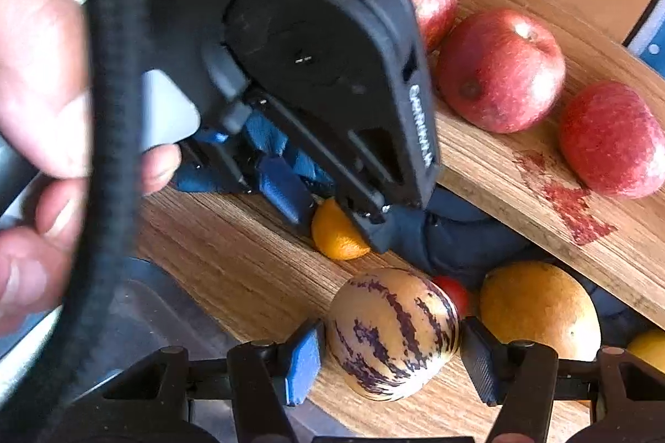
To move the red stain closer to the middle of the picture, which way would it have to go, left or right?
left
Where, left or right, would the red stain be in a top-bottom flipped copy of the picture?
right
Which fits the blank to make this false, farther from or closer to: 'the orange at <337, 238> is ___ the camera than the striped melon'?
closer to
